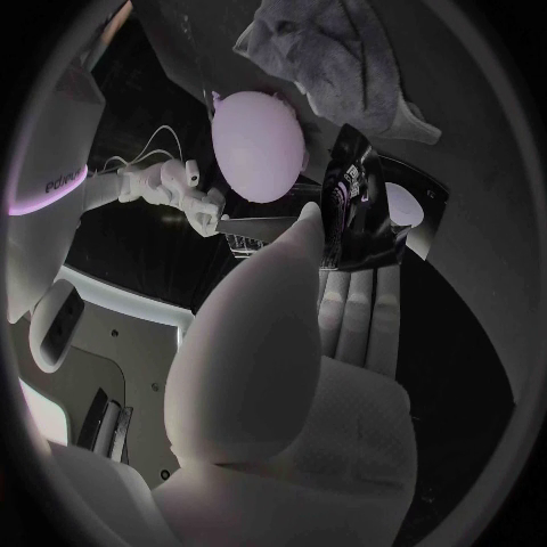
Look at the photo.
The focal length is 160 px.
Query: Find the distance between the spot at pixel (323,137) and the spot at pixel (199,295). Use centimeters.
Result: roughly 173.9 centimeters
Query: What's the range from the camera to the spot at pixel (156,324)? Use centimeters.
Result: roughly 129.1 centimeters
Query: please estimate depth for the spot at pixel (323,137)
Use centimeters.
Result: roughly 22.0 centimeters
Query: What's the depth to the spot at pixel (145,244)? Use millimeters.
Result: roughly 1128 millimeters
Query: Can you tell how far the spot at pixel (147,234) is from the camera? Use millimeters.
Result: roughly 1103 millimeters
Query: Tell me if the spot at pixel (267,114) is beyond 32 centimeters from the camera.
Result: no
